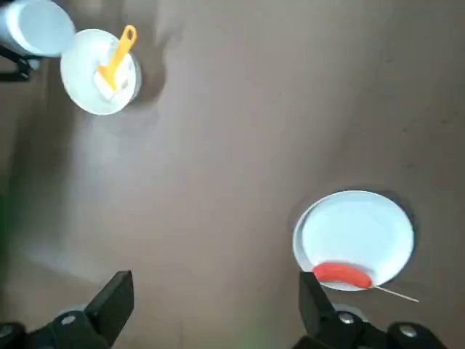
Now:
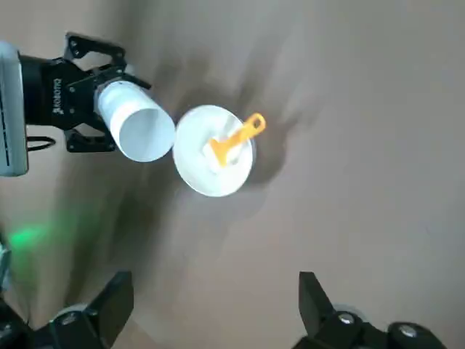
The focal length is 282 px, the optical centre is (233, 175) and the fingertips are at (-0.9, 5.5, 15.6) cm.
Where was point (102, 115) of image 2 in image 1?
out of view
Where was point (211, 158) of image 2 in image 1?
[103, 86]
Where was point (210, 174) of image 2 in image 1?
[104, 102]
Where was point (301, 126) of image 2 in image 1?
[174, 40]
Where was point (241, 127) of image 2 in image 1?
[119, 43]
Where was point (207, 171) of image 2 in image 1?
[101, 100]
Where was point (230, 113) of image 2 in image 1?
[109, 35]
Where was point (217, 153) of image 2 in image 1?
[106, 77]
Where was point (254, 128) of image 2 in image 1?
[129, 40]
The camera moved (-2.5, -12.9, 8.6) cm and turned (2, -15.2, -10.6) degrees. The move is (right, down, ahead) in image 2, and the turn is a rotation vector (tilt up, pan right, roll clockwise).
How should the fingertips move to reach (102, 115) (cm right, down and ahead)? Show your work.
In image 1: out of view, so can't triangulate
Depth by eye ≈ 30.1 cm
Right of the camera = (x - centre x) · depth / focal length = (102 - 233) · 30.1 / 282 = -14.0 cm
Down from the camera = (y - centre y) · depth / focal length = (115 - 175) · 30.1 / 282 = -6.4 cm
Offset = (right, down, depth) - fingertips = (-14.0, -6.4, 30.1) - (-0.9, 5.5, 15.6) = (-13.1, -11.9, 14.5) cm
Would closing now pinch that exact spot? no
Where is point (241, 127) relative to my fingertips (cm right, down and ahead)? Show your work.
In image 1: (119, 43)
Lens distortion: small
Without the rotation = (119, 43) rotated by (-2, 15.2, 10.6) degrees = (223, 51)
Disparity in y = 51 - 127 = -76 px
Pixels from centre = 51 - 175 = -124 px
Depth = (focal length · move down - pixels from centre · move ahead) / disparity = (282 · (-12.9) - (-124) · 8.6) / (-76) = (-3637.8 - (-1066.4)) / (-76) = -2571.4 / (-76) = 33.8 cm
Right of the camera = (x - centre x) · depth / focal length = (241 - 233) · 33.8 / 282 = 1.0 cm
Down from the camera = (y - centre y) · depth / focal length = (127 - 175) · 33.8 / 282 = -5.8 cm
Offset = (right, down, depth) - fingertips = (1.0, -5.8, 33.8) - (-0.9, 5.5, 15.6) = (1.9, -11.3, 18.2) cm
Would closing now pinch that exact spot? no
